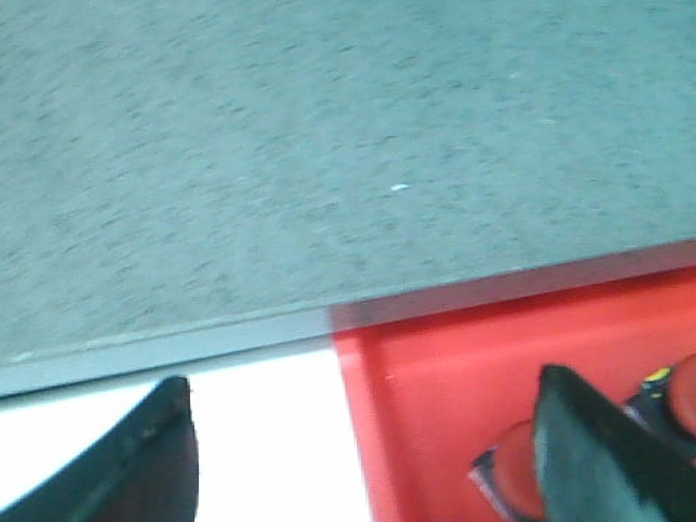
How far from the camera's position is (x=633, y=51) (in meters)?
0.34

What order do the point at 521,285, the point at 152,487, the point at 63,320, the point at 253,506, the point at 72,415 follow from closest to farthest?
1. the point at 152,487
2. the point at 63,320
3. the point at 521,285
4. the point at 253,506
5. the point at 72,415

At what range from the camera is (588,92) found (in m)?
0.33

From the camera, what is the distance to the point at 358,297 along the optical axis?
0.30m

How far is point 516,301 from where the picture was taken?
1.300ft

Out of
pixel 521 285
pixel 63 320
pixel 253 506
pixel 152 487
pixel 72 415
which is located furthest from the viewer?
pixel 72 415

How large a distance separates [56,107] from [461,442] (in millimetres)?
256

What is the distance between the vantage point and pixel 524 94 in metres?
0.34

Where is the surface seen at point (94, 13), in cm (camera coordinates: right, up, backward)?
(-12.6, 12.3, -35.8)

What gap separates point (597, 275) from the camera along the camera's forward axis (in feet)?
1.09

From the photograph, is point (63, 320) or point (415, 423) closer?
point (63, 320)

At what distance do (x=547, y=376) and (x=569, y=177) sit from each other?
0.23 metres

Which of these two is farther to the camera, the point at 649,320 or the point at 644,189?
the point at 649,320

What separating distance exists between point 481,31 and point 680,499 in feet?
1.01

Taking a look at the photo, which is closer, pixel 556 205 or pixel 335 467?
pixel 556 205

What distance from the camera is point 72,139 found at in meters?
0.33

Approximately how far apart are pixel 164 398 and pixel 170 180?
0.23m

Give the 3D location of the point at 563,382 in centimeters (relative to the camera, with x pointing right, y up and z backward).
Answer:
(3.2, -1.8, -10.6)

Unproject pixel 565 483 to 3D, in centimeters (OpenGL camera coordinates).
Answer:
(3.0, -3.1, -10.1)

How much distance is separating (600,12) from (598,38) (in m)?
0.02

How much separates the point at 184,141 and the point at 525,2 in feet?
0.59

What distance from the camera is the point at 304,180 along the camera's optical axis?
0.32 metres

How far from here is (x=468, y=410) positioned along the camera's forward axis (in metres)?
0.38
